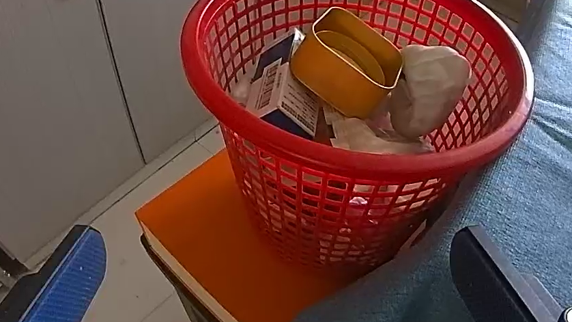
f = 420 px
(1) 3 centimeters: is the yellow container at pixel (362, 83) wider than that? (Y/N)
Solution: Y
